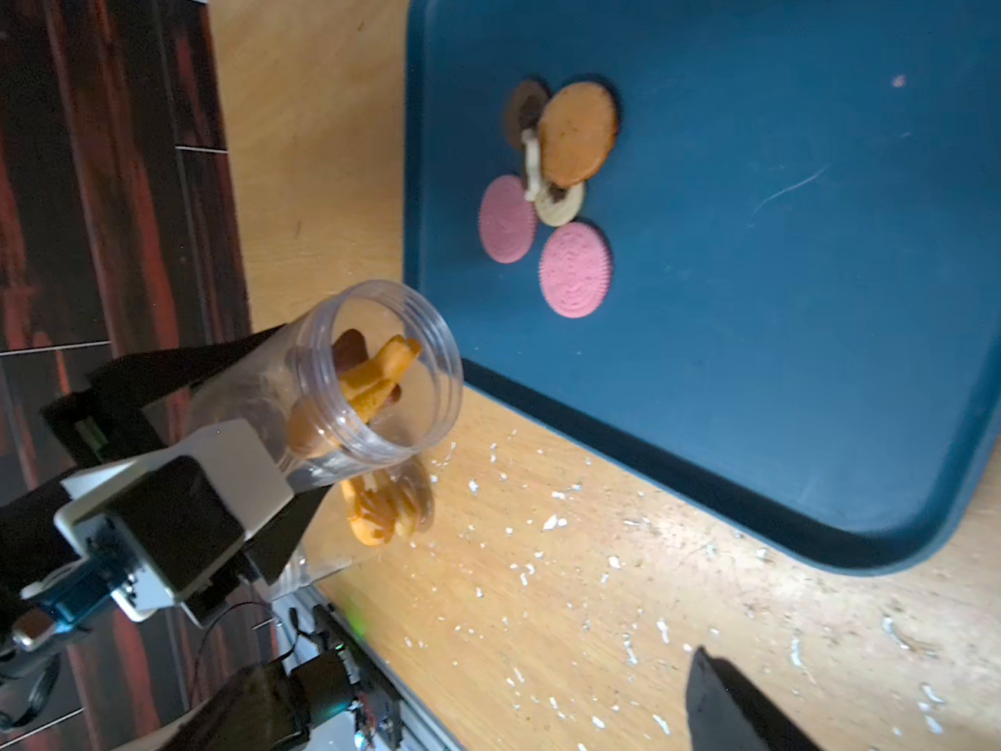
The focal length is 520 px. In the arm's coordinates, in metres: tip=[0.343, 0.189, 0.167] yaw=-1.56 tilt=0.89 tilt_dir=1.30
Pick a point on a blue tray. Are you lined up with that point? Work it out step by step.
Blue tray: pixel (844, 194)
Going straight down, the gripper lands at: (802, 474)
Offset right in the image ≈ 0.000 m
Offset up in the image ≈ 0.092 m
Image right, in the arm's axes = (cos(yaw), sin(yaw)) = (cos(-1.56), sin(-1.56)) = (0.011, -1.000)
Image up, in the arm's axes = (-sin(yaw), cos(yaw)) = (1.000, 0.011)
Move = offset right × image right + offset up × image up = 0.000 × (0.011, -1.000) + 0.092 × (1.000, 0.011) = (0.092, 0.001) m
New position = tip + move = (0.343, 0.189) + (0.092, 0.001) = (0.435, 0.190) m
Distance to move = √(0.092² + 0.001²) = 0.092 m
Lined up (within 0.02 m)? 0.092 ≥ 0.02, so no
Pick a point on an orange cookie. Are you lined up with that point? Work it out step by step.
Orange cookie: pixel (578, 121)
Going straight down, the gripper lands at: (802, 474)
Offset right in the image ≈ -0.105 m
Offset up in the image ≈ 0.129 m
Image right, in the arm's axes = (cos(yaw), sin(yaw)) = (cos(-1.56), sin(-1.56)) = (0.011, -1.000)
Image up, in the arm's axes = (-sin(yaw), cos(yaw)) = (1.000, 0.011)
Move = offset right × image right + offset up × image up = -0.105 × (0.011, -1.000) + 0.129 × (1.000, 0.011) = (0.128, 0.106) m
New position = tip + move = (0.343, 0.189) + (0.128, 0.106) = (0.471, 0.295) m
Distance to move = √(0.128² + 0.106²) = 0.166 m
Lined up (within 0.02 m)? 0.166 ≥ 0.02, so no
